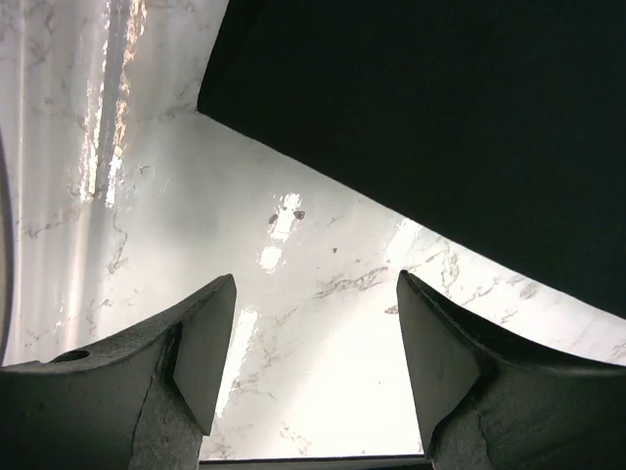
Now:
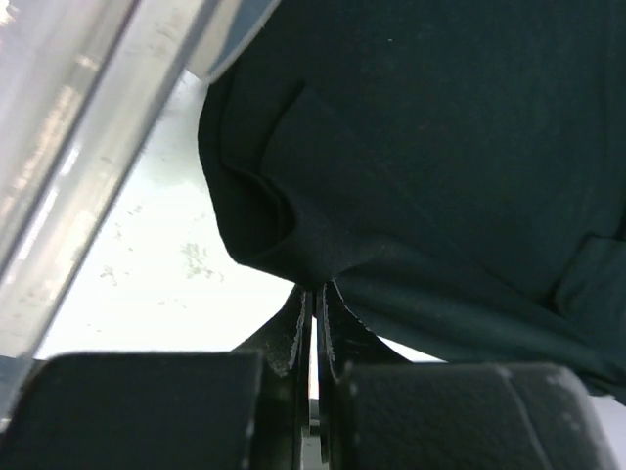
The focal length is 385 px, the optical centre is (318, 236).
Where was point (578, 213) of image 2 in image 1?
out of view
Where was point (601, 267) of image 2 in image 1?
out of view
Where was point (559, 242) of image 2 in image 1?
out of view
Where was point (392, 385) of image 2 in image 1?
on the gripper
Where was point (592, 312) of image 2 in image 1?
out of view
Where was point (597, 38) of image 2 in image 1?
out of view
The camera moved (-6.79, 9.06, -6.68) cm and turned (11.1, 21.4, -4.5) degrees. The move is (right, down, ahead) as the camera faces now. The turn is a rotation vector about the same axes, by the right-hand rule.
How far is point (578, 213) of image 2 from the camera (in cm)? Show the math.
Match in image 1: out of view, so can't triangulate
Depth by eye ~ 44.0 cm
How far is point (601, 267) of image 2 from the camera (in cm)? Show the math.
Match in image 1: out of view, so can't triangulate
Depth by eye ~ 48.8 cm
